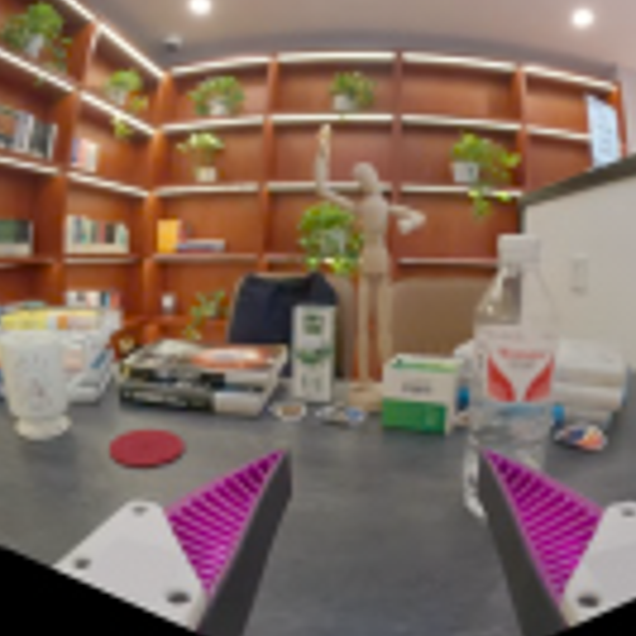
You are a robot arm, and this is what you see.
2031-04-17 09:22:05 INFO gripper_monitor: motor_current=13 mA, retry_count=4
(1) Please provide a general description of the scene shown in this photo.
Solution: The photo shows a dark tabletop holding assorted items, including books, a bottle, a white cup, a small box and a jointed mannequin figure. Behind it stand reddish-brown wooden shelves with lit edges, holding books and potted plants. Two gripper fingers with ribbed magenta inner surfaces extend into the foreground.
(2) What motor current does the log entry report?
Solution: 13 mA
(3) Which is closer: the surface at (231, 404), the surface at (308, 59)? Format: JSON
Solution: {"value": "surface at (231, 404)"}
(4) Is the surface at (141, 265) nearer to the point the photo was taken from than the cups @ (45, 370)? Format: JSON
Solution: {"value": false}
(5) Measure the straight-line distance from the cups @ (45, 370) to the surface at (141, 265). (Unit: centimeters) Format: JSON
Solution: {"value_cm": 243}
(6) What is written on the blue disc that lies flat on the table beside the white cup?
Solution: The disc is red, with no visible writing.
